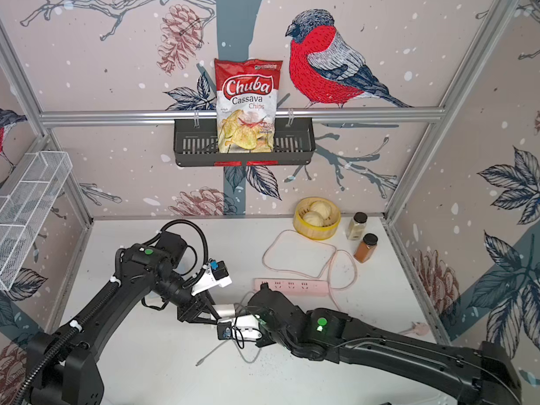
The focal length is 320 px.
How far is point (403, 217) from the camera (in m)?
1.24
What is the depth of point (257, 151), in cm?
89.0
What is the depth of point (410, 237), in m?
1.15
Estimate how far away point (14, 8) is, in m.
0.75
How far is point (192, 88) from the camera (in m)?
0.92
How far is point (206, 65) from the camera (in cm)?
87.2
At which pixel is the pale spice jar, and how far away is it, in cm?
(355, 231), 111.8 cm
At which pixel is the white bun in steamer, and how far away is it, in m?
(319, 211), 1.173 m
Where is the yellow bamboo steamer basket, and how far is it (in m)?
(317, 218), 1.128 m
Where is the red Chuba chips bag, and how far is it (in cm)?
(246, 90), 86.3 cm
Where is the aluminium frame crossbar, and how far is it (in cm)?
(355, 116), 94.4 cm
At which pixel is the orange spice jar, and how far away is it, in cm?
(364, 252), 106.0 cm
